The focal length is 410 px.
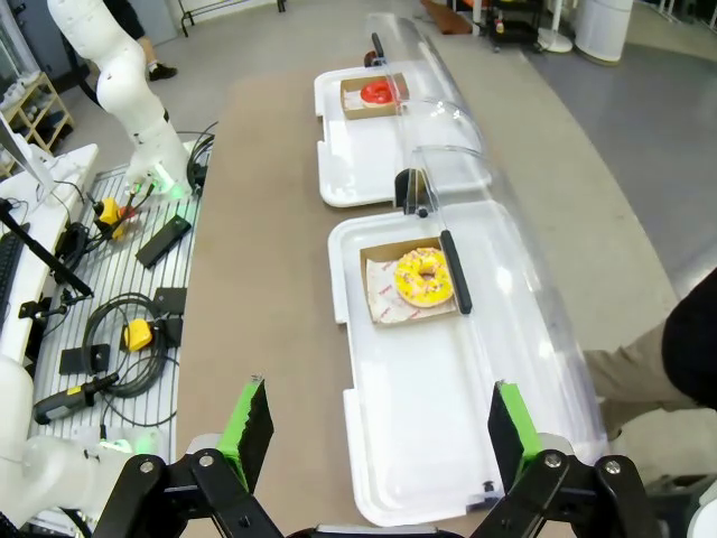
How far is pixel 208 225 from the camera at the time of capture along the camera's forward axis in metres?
0.72

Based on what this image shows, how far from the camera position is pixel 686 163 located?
74.31 inches

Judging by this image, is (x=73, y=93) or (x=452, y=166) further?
(x=73, y=93)

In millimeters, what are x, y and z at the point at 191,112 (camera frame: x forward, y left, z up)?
(2481, 1159, 1142)

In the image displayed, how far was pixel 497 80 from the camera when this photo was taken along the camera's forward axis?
236.9cm

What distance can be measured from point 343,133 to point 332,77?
0.721 ft

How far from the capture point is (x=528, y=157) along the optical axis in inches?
77.06

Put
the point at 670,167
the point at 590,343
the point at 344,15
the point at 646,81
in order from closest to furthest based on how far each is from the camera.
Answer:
1. the point at 590,343
2. the point at 670,167
3. the point at 646,81
4. the point at 344,15

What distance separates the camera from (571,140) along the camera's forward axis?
79.29 inches

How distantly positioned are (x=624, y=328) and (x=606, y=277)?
0.25m

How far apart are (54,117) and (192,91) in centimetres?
131.3

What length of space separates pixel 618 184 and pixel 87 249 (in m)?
2.33

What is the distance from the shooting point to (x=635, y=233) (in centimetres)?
165.2

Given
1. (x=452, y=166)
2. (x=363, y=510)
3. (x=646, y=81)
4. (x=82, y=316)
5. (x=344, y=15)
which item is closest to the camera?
(x=363, y=510)

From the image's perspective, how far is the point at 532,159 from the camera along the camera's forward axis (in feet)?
6.39

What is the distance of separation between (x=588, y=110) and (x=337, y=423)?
2.57 meters

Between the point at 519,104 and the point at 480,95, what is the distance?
251 millimetres

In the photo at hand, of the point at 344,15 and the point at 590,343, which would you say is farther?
the point at 344,15

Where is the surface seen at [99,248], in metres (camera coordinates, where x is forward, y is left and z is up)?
(0.932, 0.695, 0.081)

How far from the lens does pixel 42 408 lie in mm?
652

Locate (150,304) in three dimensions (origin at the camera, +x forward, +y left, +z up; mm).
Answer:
(782, 440, -55)

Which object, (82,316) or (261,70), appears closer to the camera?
(82,316)

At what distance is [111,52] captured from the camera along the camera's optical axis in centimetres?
67.5
